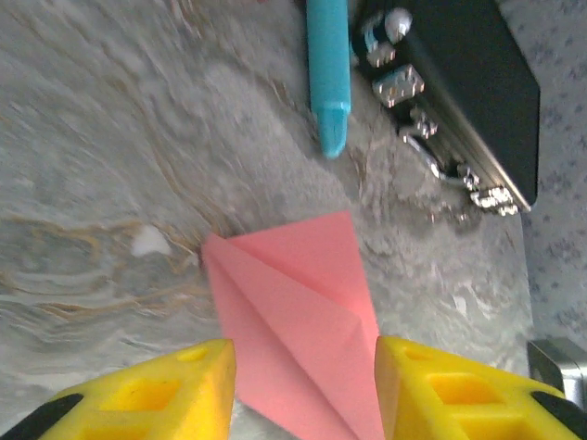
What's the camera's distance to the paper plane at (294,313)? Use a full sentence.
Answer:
Looking through the camera, the paper plane at (294,313) is about 21.4 centimetres away.
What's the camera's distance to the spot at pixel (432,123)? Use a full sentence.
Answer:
Looking through the camera, the spot at pixel (432,123) is about 35.1 centimetres away.
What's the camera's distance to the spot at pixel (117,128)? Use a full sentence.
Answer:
Looking through the camera, the spot at pixel (117,128) is about 20.4 centimetres away.
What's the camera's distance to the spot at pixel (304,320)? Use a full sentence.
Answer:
Looking through the camera, the spot at pixel (304,320) is about 21.3 centimetres away.
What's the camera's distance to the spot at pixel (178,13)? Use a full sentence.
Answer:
Looking through the camera, the spot at pixel (178,13) is about 23.5 centimetres away.
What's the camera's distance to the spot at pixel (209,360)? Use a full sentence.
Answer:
Looking through the camera, the spot at pixel (209,360) is about 7.7 centimetres away.
